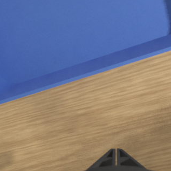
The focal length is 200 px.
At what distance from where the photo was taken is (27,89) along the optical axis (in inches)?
7.93

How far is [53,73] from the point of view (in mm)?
237

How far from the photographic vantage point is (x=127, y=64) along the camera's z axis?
23.3 centimetres

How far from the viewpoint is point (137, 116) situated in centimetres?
25.3

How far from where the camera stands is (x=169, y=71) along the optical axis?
22.7cm

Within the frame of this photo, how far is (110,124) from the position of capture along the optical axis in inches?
10.39

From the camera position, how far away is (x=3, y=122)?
0.946 feet

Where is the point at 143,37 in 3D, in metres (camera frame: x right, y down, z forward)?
(0.066, -0.055, 0.216)

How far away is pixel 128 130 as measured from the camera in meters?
0.263

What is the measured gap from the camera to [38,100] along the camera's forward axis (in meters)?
0.268
